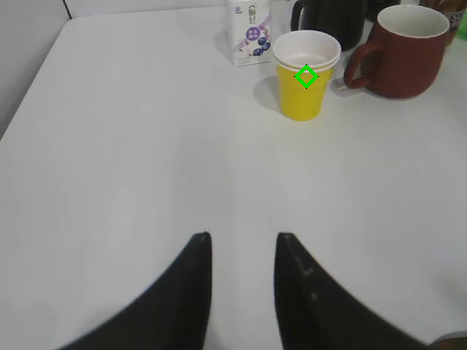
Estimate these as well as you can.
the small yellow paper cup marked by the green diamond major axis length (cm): 10.2
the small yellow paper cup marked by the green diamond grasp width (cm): 5.9
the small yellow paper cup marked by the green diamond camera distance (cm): 37.7
